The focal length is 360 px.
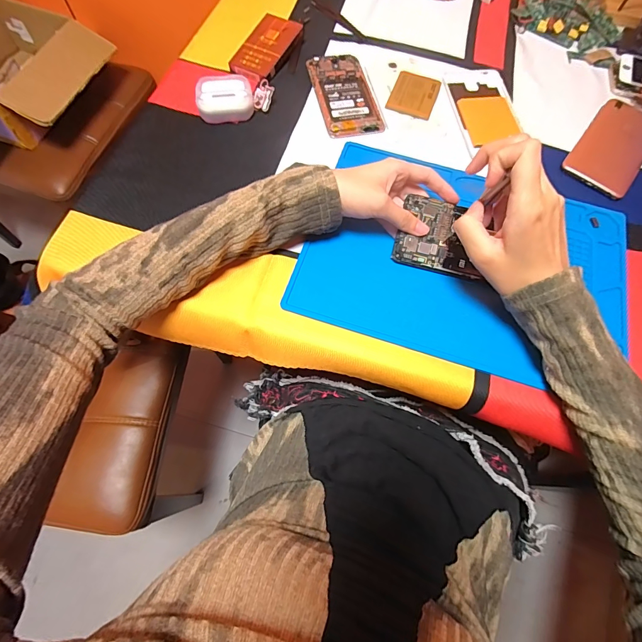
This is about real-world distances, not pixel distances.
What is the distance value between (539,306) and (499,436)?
0.238 metres

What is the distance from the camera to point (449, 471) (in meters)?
0.340

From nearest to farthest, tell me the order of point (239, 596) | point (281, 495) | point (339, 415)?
point (239, 596) < point (281, 495) < point (339, 415)

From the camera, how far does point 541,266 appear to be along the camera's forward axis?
271 mm

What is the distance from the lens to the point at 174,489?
0.975 meters

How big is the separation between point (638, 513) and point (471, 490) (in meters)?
0.121

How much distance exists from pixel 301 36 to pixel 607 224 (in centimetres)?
44.6

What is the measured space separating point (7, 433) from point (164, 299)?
143 millimetres

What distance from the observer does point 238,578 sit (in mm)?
207

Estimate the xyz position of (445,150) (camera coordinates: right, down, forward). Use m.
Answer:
(0.148, -0.203, 0.425)

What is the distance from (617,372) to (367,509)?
0.227 m

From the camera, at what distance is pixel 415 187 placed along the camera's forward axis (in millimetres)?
365

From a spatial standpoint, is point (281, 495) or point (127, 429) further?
point (127, 429)

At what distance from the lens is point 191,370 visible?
38.99 inches

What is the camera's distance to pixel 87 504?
1.748ft

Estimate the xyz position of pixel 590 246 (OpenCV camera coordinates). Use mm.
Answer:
(285, -79, 377)

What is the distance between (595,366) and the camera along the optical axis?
0.268m

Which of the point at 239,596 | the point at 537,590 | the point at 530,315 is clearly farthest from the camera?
the point at 537,590

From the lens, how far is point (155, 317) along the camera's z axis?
33.9 cm

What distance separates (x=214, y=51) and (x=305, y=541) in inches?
23.81

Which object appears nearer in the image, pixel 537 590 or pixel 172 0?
pixel 537 590

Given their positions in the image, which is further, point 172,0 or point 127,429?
point 172,0

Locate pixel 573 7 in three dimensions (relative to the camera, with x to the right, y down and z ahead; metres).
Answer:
(0.370, -0.459, 0.522)
